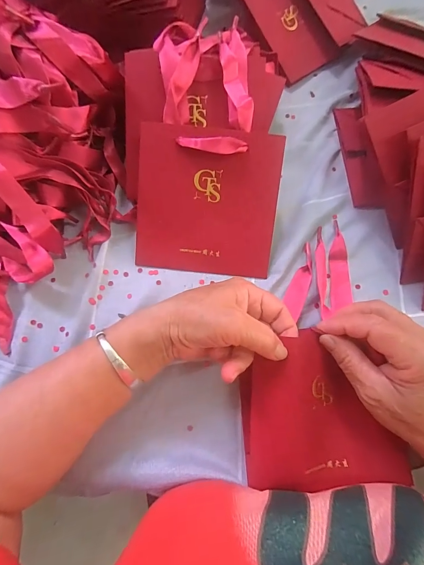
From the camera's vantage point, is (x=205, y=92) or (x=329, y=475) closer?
(x=329, y=475)

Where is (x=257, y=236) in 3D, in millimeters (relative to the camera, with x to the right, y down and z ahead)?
(46, -47, 300)

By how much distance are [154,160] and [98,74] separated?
91mm

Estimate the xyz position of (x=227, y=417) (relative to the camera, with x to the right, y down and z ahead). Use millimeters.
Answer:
(14, 124, 270)

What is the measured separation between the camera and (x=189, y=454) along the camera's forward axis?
0.842ft

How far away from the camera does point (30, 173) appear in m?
0.27

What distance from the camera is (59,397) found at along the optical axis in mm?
210

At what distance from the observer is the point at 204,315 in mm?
212

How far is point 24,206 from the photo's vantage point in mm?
260

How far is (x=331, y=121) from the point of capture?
36.7 cm

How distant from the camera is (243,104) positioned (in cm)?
27.5

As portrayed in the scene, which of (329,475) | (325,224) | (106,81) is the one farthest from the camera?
(325,224)

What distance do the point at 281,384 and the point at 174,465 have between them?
0.11 meters

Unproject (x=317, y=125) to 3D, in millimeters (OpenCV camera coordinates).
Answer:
(131, -195, 365)

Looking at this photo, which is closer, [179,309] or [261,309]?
[179,309]

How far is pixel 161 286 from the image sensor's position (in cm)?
30.4

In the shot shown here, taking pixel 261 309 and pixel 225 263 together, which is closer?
pixel 261 309

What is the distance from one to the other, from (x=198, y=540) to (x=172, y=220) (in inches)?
10.15

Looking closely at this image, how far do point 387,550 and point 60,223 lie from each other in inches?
14.81

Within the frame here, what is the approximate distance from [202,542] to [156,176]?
0.970 feet

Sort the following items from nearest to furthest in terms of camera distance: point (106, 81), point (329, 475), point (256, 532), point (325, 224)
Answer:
point (256, 532)
point (329, 475)
point (106, 81)
point (325, 224)

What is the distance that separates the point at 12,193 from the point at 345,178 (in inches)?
13.44

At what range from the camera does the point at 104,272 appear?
1.002 feet
